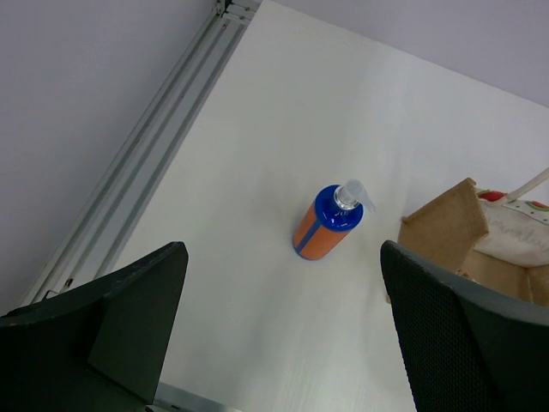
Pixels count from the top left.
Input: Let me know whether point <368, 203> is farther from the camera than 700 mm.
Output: nope
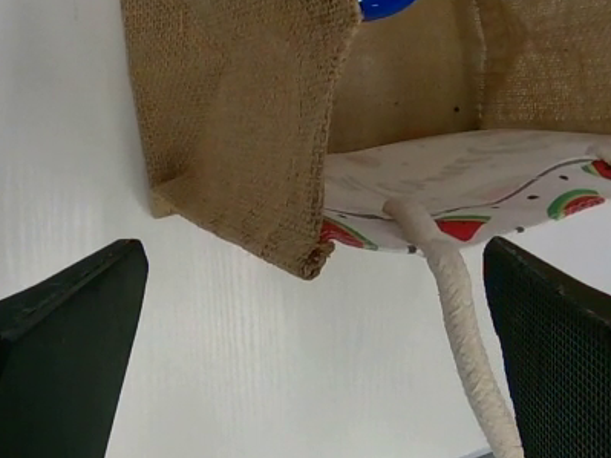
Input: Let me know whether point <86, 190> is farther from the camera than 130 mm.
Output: yep
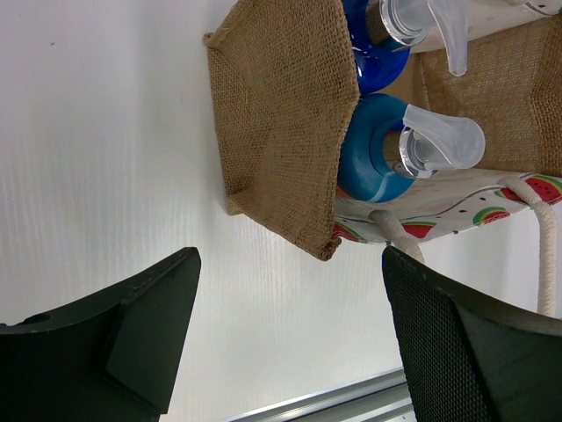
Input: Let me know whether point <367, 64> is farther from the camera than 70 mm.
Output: yep
